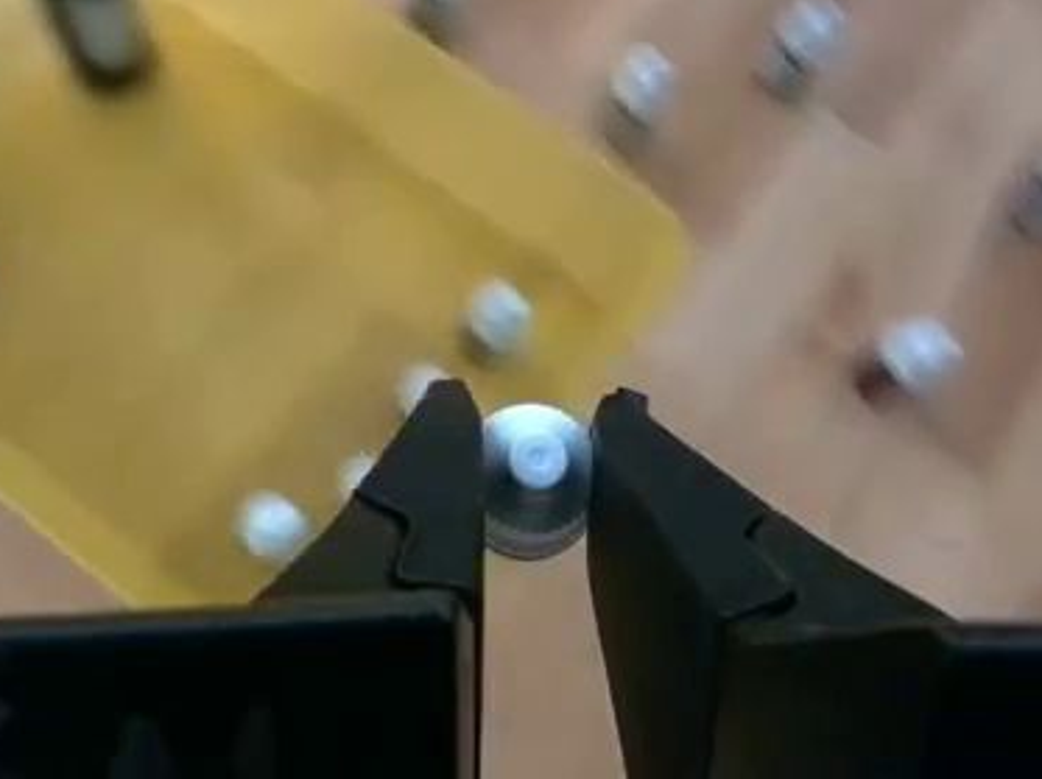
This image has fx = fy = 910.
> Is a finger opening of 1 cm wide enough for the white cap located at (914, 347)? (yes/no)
No
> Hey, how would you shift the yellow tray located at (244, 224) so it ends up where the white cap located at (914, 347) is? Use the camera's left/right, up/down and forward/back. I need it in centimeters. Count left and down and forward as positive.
-24.1, 4.5, -2.4
